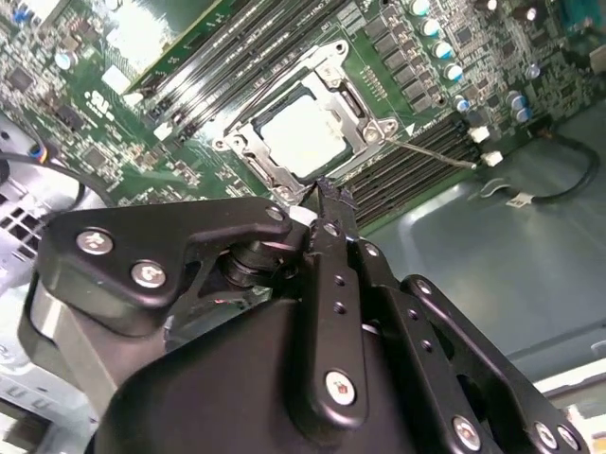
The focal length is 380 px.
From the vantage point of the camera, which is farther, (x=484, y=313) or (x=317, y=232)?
(x=484, y=313)

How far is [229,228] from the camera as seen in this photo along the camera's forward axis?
3.75 inches

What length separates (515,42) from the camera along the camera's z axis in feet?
0.676

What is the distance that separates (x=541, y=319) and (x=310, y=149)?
15.2cm

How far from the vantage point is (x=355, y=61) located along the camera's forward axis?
213 mm

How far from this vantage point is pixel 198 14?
0.661 feet

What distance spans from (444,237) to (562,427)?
16.1 centimetres

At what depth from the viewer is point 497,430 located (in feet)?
0.273

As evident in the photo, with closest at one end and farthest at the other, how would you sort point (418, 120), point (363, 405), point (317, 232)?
point (363, 405)
point (317, 232)
point (418, 120)

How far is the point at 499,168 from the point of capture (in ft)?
0.794

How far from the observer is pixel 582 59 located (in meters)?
0.193

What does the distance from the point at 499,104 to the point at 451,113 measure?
0.029 meters

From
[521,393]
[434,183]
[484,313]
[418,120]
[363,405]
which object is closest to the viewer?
[363,405]

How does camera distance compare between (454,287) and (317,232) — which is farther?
(454,287)

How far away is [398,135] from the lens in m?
0.238

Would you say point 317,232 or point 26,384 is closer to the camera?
point 317,232

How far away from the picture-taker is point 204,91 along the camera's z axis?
0.727 ft

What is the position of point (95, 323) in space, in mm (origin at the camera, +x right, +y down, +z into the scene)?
(-37, 18, 67)

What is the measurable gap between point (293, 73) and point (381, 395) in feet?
0.618

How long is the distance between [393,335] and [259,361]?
0.034m

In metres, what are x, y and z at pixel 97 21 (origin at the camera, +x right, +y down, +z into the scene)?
(-0.112, -0.112, 0.203)

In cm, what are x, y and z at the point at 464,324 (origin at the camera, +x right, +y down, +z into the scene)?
(4.6, 2.8, 10.6)

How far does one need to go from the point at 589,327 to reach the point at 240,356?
151 millimetres
